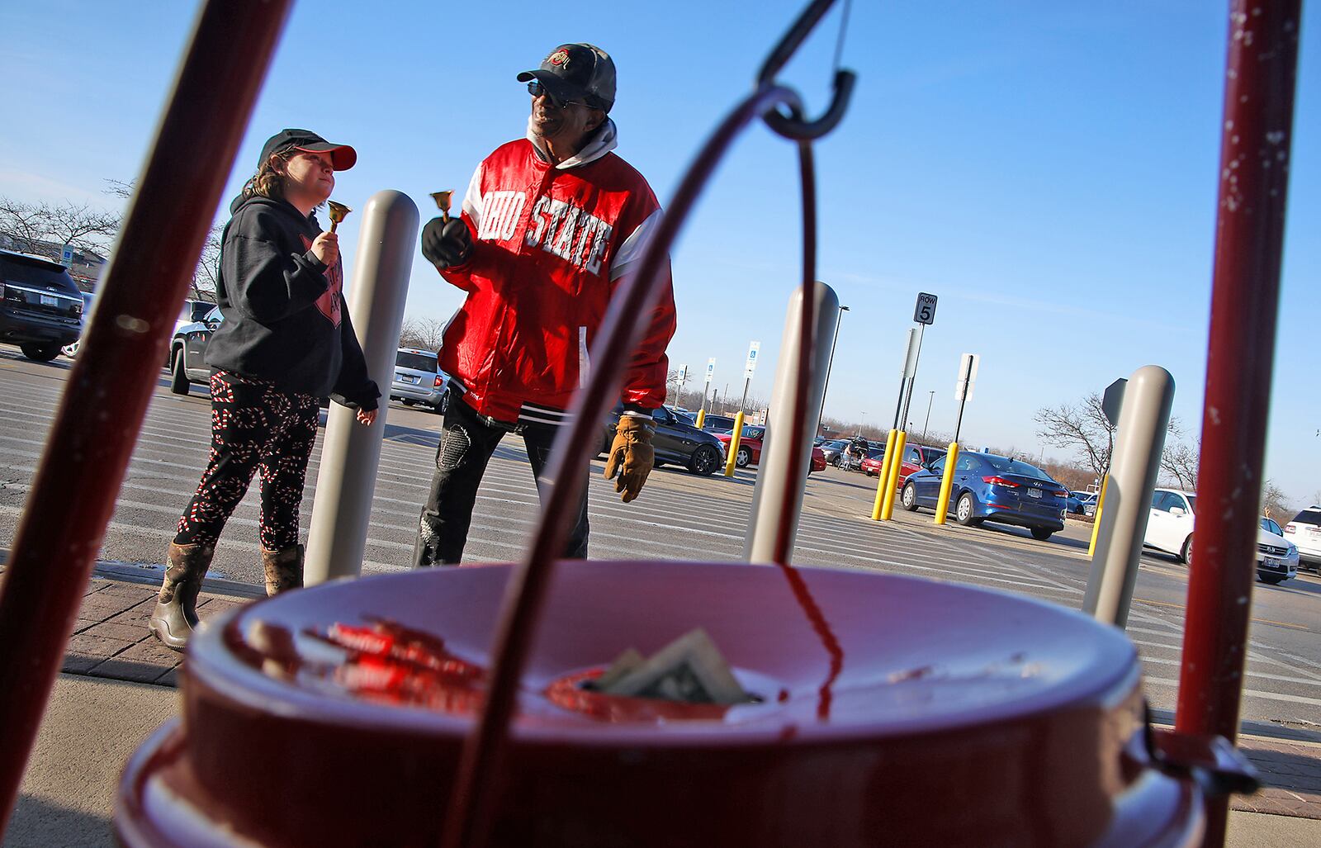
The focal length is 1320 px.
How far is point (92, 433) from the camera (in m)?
1.53
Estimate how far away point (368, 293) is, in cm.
353.6
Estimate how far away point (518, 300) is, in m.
3.30
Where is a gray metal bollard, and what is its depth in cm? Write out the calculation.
Pixel: (378, 349)
Edge pixels: (330, 579), (398, 194)
Apparent size = √((398 − 330)² + (579 − 194)²) = 391 px
Actual size ≈ 103.7 cm
Depth = focal length × actual size ÷ apparent size = 1320 × 103.7 ÷ 391 = 350.1 cm
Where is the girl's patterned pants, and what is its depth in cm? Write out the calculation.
Pixel: (248, 452)
Edge pixels: (213, 544), (274, 383)
Apparent size = √((274 − 213)² + (544 − 383)²) = 172 px
Actual size ≈ 46.1 cm
Depth = focal length × actual size ÷ apparent size = 1320 × 46.1 ÷ 172 = 353.8 cm
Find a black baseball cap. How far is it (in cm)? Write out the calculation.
Pixel: (310, 147)
Edge pixels: (266, 141), (357, 154)
Apparent size = √((357 − 266)² + (154 − 141)²) = 92 px
Actual size ≈ 25.6 cm
Depth = focal length × actual size ÷ apparent size = 1320 × 25.6 ÷ 92 = 367.3 cm
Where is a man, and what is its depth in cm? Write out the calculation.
Pixel: (541, 297)
Edge pixels: (453, 563), (584, 44)
Apparent size = √((584 − 453)² + (563 − 44)²) = 535 px
Actual size ≈ 135.5 cm
Depth = focal length × actual size ÷ apparent size = 1320 × 135.5 ÷ 535 = 334.3 cm
